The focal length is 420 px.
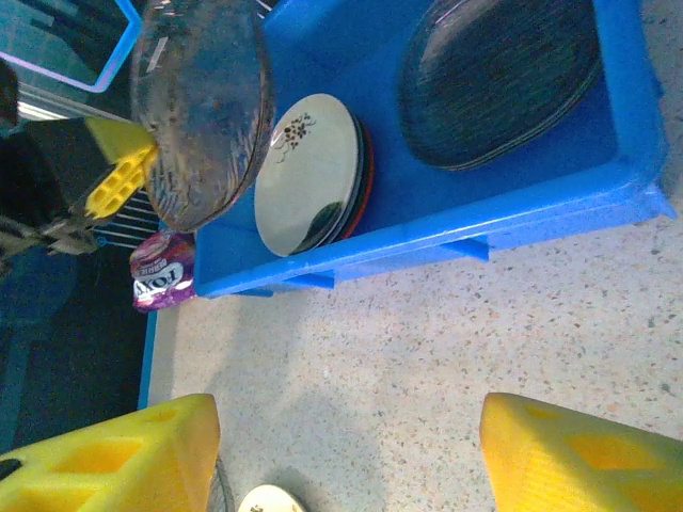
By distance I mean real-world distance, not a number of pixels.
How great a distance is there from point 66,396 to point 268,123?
0.694m

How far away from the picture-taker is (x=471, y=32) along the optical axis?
0.963ft

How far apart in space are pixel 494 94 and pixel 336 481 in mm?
323

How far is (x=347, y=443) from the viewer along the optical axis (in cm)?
34.8

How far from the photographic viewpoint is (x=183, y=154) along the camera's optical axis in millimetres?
257

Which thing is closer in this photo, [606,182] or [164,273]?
[606,182]

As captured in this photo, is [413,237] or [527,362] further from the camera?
[527,362]

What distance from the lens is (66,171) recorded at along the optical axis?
0.245 m

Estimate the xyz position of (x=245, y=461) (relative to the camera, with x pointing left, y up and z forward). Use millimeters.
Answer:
(106, -219, 452)

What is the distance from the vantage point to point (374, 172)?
0.366 m

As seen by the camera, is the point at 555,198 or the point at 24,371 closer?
the point at 555,198

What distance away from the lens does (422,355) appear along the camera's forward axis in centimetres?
30.8

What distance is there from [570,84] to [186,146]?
0.224 meters

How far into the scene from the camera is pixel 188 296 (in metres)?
0.605

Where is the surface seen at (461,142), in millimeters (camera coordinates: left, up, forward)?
(-79, 79, 279)

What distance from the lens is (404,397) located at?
1.023ft

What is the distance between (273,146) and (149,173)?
0.173 m
